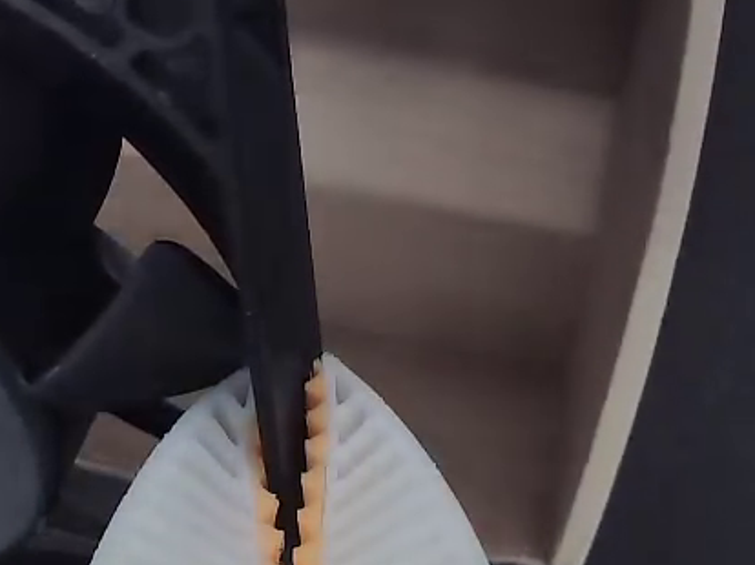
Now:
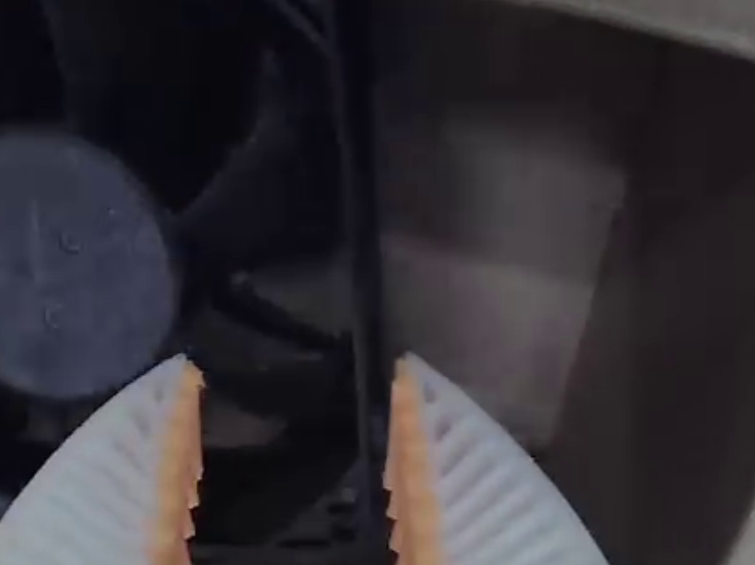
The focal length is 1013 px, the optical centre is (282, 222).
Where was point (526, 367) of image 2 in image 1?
[565, 178]
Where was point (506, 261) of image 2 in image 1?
[546, 98]
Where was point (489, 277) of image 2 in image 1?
[536, 110]
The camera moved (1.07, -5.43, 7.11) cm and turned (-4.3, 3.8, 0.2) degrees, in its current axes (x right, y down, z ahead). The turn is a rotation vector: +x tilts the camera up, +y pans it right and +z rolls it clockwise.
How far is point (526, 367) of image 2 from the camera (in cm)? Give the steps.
Same point in image 1: (565, 178)
Lens distortion: too large to triangulate
Depth ≈ 17.1 cm
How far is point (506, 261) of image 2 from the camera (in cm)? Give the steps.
Same point in image 1: (546, 98)
Lens distortion: too large to triangulate
Depth ≈ 16.5 cm
